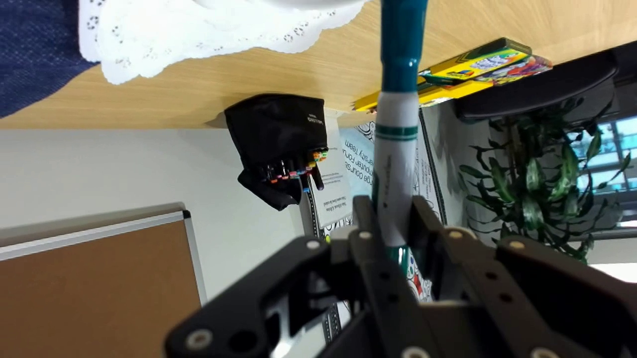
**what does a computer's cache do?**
It keeps recently or frequently used data somewhere quick to reach so it can be accessed faster.

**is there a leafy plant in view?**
Yes, on the right

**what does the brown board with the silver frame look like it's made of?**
Cork, with a metal-looking frame

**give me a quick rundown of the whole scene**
A black gripper is holding a teal and white pen-shaped item near a light wood surface. On or near that surface are a white lacy doily, dark blue fabric, yellow boxes and a black case with colorful tips showing. A framed brown board, some printed posters and a green plant by a window are also visible.

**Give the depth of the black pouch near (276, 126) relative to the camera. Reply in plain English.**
In this image, the depth of the black pouch near (276, 126) is roughly 69.0 centimeters.

